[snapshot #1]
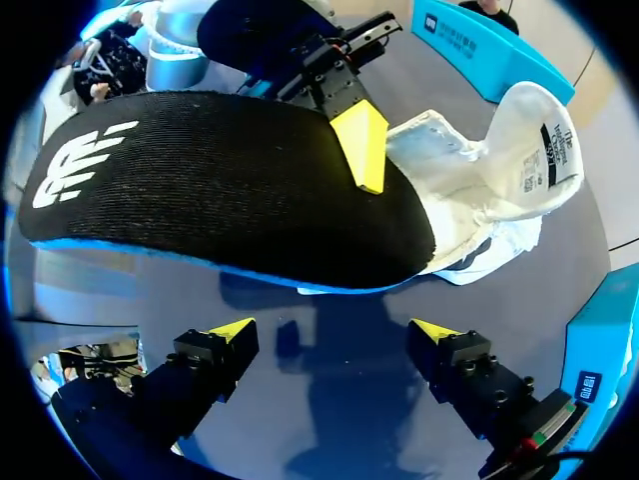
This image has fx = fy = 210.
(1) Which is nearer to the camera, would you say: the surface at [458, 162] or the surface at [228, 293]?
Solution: The surface at [458, 162] is closer.
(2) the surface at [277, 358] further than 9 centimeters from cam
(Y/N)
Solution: Y
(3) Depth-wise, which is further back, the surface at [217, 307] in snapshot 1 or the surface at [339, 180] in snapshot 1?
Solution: The surface at [217, 307] in snapshot 1, it's more distant.
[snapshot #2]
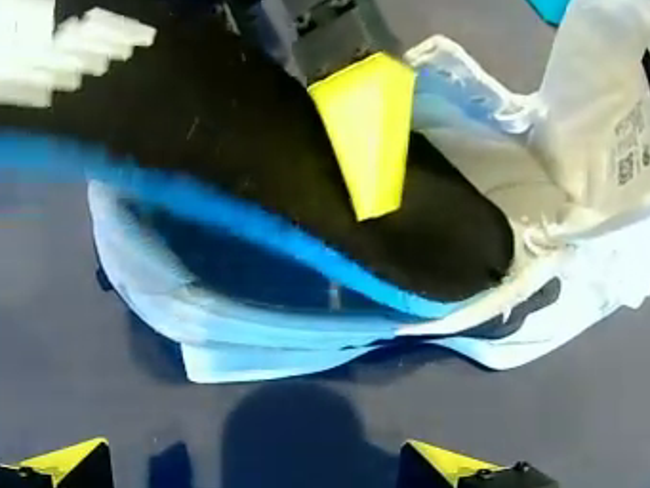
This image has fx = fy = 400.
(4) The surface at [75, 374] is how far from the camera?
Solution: It's roughly 17.4 centimeters from the lens.
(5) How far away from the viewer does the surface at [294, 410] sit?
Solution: Estimated at 17.9 centimeters.
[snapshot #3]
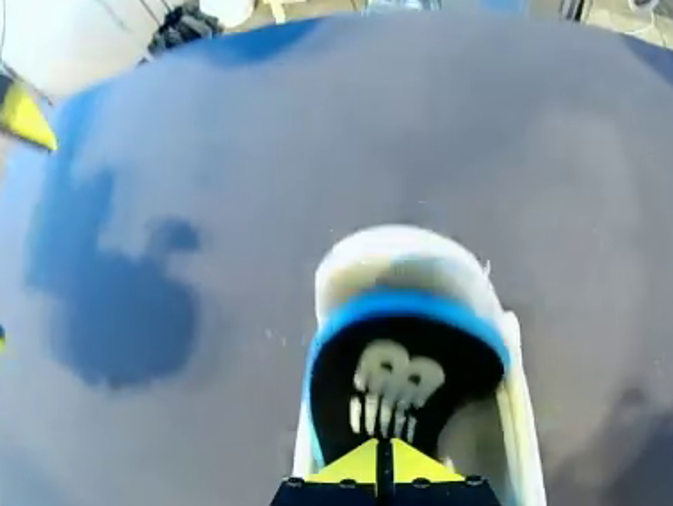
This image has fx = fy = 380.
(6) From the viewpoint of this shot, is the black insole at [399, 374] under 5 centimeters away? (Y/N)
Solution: N
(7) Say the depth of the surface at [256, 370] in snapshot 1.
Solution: Maybe 17.9 centimeters.
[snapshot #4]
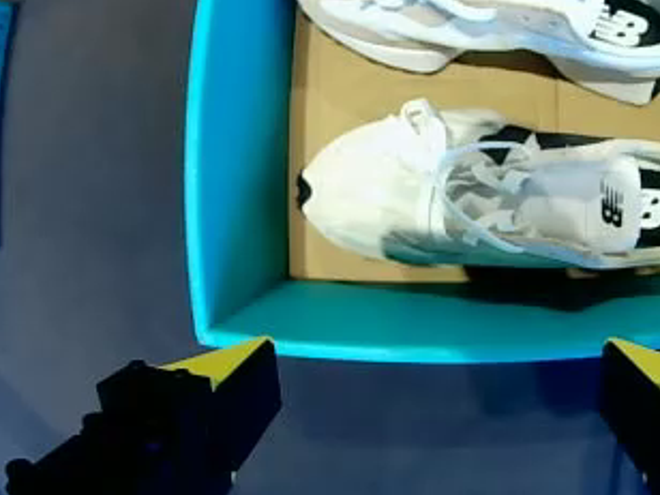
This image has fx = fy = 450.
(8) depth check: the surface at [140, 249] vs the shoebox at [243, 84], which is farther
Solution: the surface at [140, 249]
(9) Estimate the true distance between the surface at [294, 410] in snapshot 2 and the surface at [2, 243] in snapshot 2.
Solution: Around 21.1 centimeters.
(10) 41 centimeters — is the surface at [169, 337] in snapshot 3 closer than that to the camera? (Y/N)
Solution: Y
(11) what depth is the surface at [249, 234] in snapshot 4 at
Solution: It's 28.4 centimeters away.
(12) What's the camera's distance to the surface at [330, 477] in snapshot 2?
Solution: That's 16.9 centimeters.
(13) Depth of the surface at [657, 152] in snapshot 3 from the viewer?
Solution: 18.7 centimeters or so.
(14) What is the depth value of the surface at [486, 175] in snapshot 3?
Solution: I'd say 21.7 centimeters.
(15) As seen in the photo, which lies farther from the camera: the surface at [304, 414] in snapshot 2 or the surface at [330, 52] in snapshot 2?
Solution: The surface at [304, 414] in snapshot 2, it's more distant.
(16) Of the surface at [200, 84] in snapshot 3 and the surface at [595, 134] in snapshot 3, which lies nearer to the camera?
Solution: That's the surface at [595, 134] in snapshot 3.
